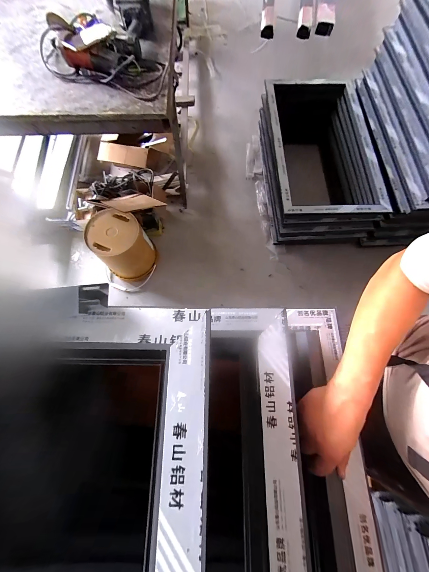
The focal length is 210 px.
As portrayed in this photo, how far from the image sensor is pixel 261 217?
1.490 m

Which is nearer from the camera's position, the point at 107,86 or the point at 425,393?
the point at 425,393

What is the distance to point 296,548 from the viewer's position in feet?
0.854

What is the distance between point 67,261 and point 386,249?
2.039m

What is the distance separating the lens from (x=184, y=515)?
0.665 feet

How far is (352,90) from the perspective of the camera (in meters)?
1.265

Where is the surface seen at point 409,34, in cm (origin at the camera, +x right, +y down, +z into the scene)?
(94.1, -121.3, 102.6)

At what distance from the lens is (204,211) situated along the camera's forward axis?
1539mm

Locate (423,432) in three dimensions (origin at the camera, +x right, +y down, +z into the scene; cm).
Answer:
(30.7, 21.5, 31.2)

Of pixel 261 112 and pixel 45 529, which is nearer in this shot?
pixel 45 529

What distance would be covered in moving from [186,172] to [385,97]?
122.8 centimetres

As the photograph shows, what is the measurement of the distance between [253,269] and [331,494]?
1099 mm

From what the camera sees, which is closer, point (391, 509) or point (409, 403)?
point (409, 403)

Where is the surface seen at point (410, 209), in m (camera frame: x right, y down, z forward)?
(0.960, -0.375, 1.039)

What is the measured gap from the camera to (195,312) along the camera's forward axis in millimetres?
260

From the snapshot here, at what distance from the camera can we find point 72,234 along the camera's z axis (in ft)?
4.568

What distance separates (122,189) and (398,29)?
1634mm

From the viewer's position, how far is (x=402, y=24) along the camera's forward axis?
1.029m

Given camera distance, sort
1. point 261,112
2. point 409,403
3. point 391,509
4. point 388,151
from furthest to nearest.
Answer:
1. point 261,112
2. point 388,151
3. point 391,509
4. point 409,403

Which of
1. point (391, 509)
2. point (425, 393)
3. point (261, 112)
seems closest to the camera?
point (425, 393)

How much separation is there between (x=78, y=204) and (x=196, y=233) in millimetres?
735

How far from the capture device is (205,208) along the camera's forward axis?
1549 mm

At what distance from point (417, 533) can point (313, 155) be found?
2.134 meters
